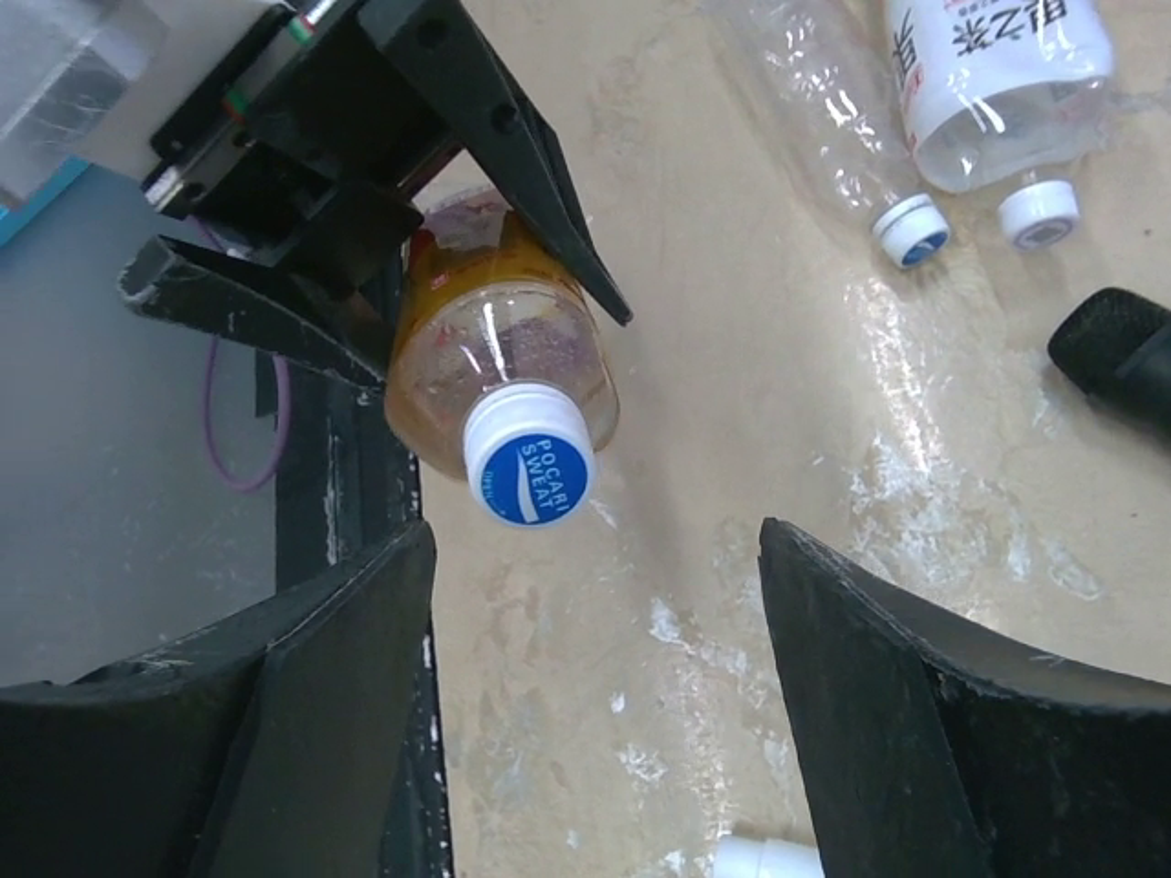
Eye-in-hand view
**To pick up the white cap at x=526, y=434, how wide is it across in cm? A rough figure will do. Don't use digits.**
three centimetres

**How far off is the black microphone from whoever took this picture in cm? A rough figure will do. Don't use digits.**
twenty-nine centimetres

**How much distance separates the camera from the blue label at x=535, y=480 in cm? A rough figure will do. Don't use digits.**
sixteen centimetres

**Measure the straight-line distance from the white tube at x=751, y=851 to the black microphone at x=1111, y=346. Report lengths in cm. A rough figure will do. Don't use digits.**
twenty-six centimetres

